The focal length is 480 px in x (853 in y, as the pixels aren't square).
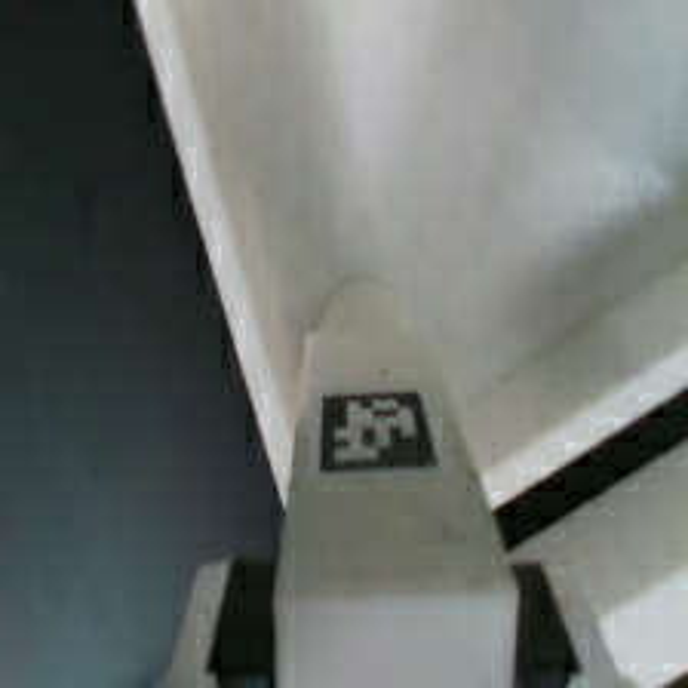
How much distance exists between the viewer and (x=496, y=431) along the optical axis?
13.7 cm

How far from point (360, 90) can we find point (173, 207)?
5.9cm

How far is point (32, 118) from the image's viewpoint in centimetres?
14.0

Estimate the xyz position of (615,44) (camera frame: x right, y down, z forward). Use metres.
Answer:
(0.073, -0.045, 0.133)

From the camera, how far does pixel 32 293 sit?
0.149 metres

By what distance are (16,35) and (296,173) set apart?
81mm

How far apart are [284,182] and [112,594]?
0.337 ft

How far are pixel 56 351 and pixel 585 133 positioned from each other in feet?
0.534

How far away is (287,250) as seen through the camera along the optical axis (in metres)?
0.144

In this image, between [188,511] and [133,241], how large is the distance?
5.3cm

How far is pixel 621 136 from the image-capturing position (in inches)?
5.42

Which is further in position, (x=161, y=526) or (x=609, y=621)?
(x=161, y=526)

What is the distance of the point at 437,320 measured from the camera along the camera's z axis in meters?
0.148

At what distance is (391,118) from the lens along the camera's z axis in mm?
137

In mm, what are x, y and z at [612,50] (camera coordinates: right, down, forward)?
(72, -44, 133)

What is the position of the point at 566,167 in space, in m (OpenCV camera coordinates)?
(0.062, -0.028, 0.139)

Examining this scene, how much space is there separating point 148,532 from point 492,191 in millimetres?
127

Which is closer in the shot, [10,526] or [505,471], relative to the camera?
[505,471]

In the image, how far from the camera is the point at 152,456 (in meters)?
0.159

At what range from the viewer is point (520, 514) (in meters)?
0.163
